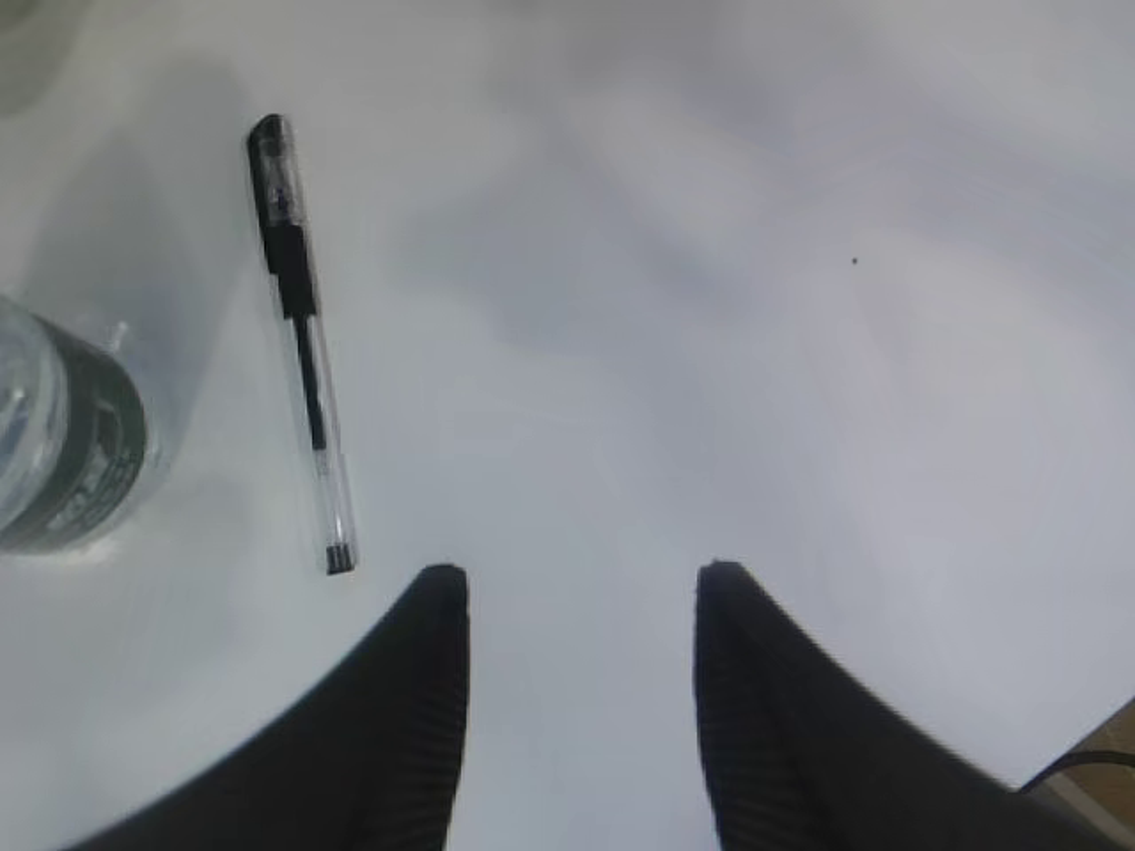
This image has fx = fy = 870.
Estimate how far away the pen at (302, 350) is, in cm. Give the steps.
True size ~ 15.1 cm
Endpoints: (265, 117), (338, 574)
Size in pixels = sqrt((338 - 265)**2 + (574 - 117)**2) = 463 px
Distance = focal length * true size / size in pixels = 870 * 15.1 / 463 = 28.4 cm
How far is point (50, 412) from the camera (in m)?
0.188
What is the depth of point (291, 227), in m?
0.285
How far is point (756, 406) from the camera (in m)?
0.309
